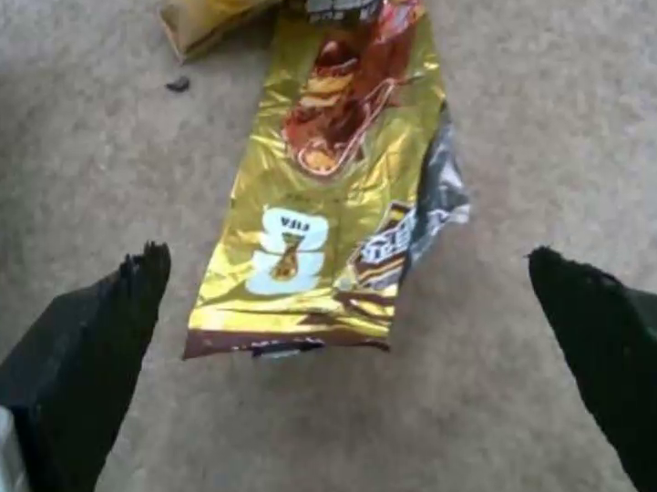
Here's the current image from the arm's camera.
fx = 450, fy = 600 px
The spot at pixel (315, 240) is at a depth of 133 millimeters.
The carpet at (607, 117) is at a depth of 192 millimeters.
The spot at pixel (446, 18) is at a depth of 221 millimeters.
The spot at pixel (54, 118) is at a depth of 210 millimeters.
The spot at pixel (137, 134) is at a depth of 202 millimeters.
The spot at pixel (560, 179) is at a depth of 181 millimeters.
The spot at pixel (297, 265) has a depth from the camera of 128 millimeters.
